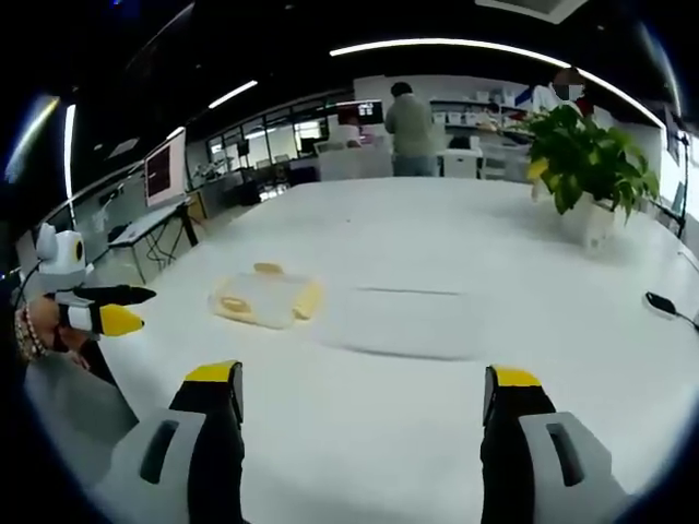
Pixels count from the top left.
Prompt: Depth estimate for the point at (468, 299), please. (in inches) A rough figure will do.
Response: 11 inches.

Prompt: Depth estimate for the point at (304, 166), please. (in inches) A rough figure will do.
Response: 173 inches.

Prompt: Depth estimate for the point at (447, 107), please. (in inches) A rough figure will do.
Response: 163 inches.

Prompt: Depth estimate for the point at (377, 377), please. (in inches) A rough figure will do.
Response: 8 inches.

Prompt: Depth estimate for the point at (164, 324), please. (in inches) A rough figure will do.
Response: 12 inches.

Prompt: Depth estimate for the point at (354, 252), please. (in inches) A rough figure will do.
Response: 17 inches.

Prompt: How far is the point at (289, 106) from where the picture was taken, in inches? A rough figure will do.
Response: 177 inches.

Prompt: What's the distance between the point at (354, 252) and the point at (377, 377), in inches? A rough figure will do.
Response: 10 inches.

